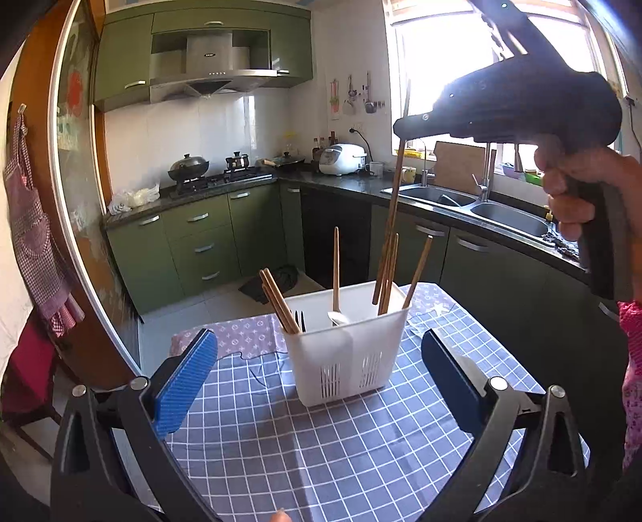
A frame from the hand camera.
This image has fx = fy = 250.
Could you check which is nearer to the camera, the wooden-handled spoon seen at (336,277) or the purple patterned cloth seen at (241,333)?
wooden-handled spoon
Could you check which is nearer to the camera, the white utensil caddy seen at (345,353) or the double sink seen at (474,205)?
white utensil caddy
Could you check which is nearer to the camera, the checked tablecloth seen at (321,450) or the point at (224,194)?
checked tablecloth seen at (321,450)
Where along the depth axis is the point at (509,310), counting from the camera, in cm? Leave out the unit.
66.9
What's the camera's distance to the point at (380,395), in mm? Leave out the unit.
318
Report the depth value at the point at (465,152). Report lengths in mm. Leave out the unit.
1091
